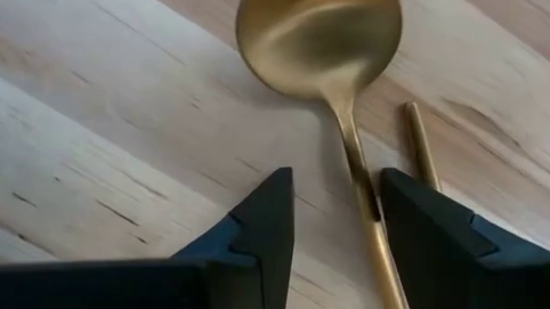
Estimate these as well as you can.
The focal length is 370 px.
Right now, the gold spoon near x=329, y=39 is 45 mm from the gripper tips.
